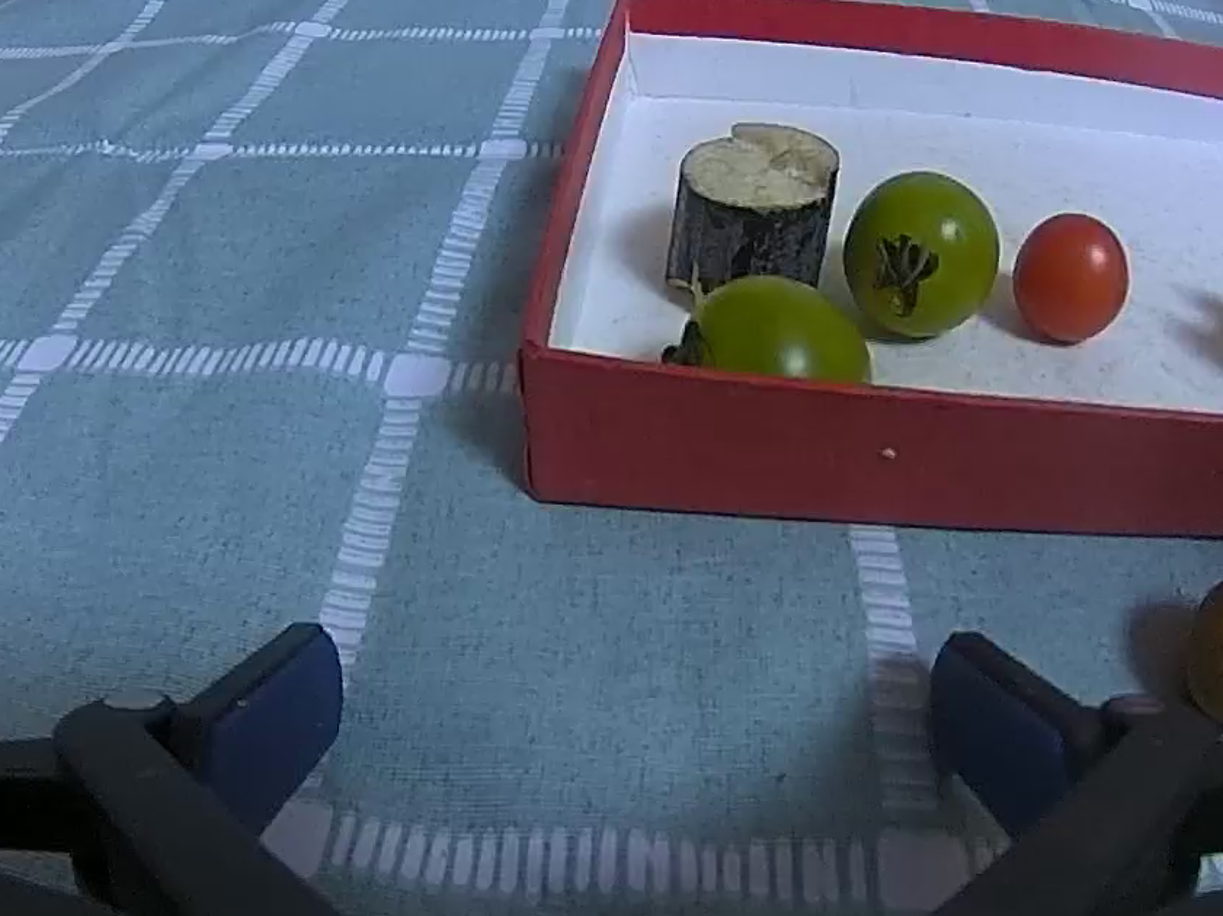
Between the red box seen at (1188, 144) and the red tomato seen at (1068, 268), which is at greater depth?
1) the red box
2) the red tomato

1

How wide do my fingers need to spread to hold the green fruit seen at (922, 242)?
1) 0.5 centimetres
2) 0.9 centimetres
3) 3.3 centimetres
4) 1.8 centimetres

3

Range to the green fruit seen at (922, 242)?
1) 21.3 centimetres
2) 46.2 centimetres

1

